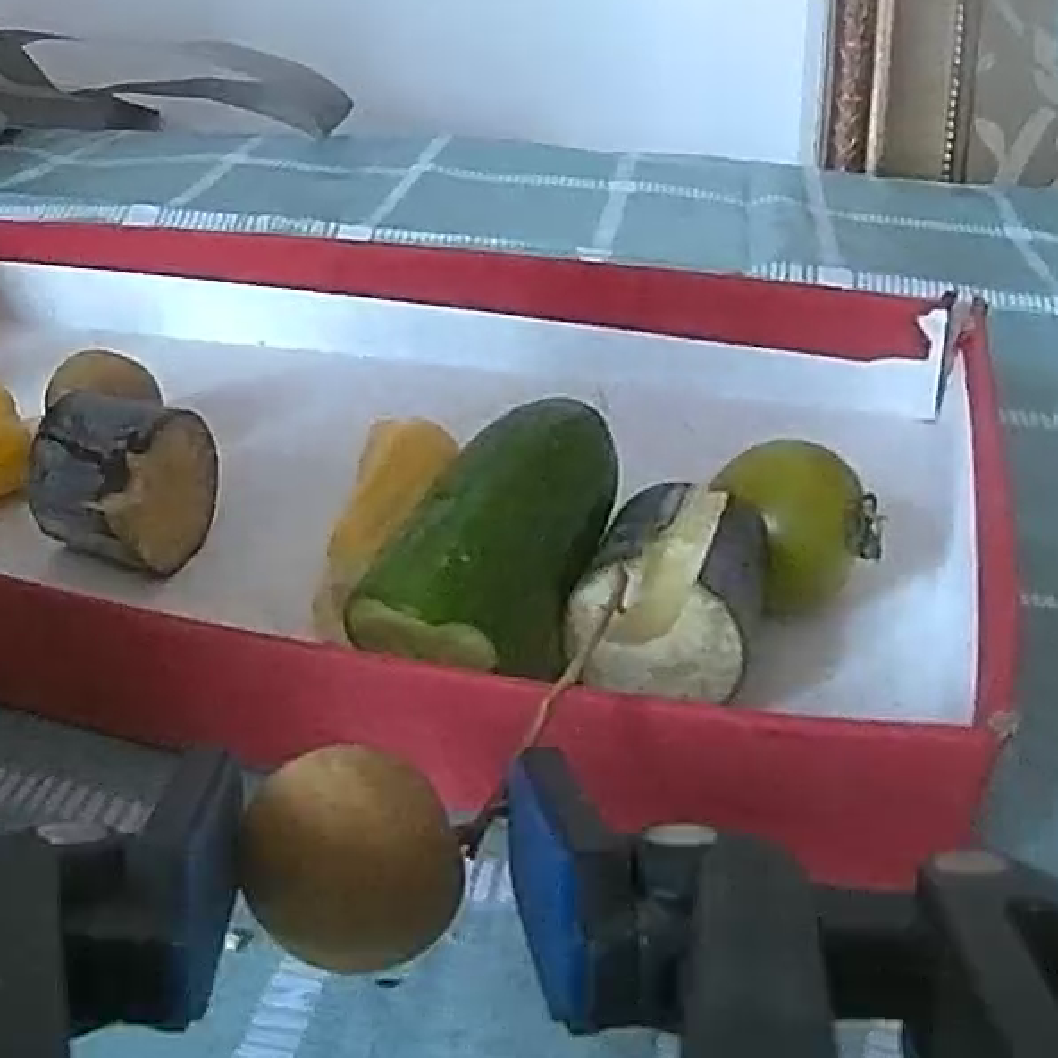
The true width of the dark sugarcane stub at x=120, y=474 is 4.1 cm.
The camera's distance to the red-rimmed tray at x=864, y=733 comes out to 18.3 cm.
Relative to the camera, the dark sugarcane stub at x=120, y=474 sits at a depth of 26.8 cm.
